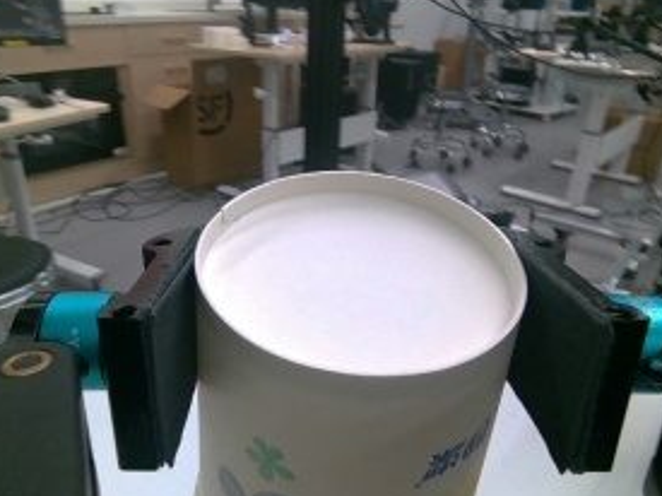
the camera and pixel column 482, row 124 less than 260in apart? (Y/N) Y
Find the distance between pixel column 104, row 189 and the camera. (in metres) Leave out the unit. 2.693
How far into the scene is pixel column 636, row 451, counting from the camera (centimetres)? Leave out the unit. 43.2
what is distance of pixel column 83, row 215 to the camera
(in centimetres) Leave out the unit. 237.7
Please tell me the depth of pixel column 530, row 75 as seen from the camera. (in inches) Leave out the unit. 178.3
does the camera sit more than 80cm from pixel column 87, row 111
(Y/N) Y
